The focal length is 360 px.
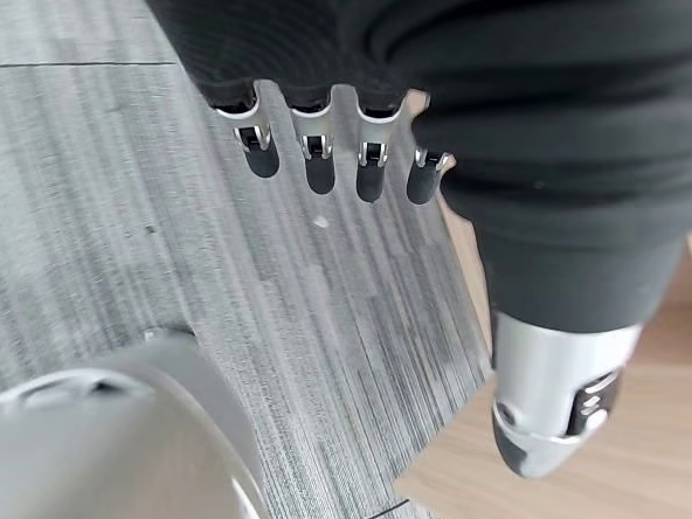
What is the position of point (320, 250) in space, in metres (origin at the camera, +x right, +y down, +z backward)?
(-0.050, -0.017, -0.721)

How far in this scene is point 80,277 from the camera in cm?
51.7

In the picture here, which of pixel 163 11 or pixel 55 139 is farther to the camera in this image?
pixel 55 139

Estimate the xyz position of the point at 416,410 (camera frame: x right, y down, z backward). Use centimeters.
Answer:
(14.7, 31.4, -74.2)

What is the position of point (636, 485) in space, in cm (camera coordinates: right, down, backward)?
(36.1, 28.2, -44.0)

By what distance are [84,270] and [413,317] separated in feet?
1.956

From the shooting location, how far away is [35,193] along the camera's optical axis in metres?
0.517

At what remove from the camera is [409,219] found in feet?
2.811

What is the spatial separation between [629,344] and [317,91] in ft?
0.345

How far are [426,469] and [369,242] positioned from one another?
452mm

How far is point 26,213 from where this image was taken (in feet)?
1.659

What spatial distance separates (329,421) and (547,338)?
2.118ft

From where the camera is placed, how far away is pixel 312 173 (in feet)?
0.594

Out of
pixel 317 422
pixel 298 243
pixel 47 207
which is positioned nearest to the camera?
pixel 47 207

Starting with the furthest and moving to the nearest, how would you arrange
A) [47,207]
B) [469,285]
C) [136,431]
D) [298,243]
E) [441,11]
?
1. [469,285]
2. [298,243]
3. [47,207]
4. [136,431]
5. [441,11]

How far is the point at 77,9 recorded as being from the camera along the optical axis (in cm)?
60.6

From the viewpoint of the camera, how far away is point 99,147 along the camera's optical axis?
0.573 m

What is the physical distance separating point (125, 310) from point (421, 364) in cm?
56.3

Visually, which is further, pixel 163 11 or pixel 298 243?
pixel 298 243

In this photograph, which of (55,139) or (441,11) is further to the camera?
(55,139)

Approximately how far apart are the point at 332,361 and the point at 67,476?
22.48 inches

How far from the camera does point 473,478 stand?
22.59 inches

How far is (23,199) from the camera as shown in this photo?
50.8 centimetres
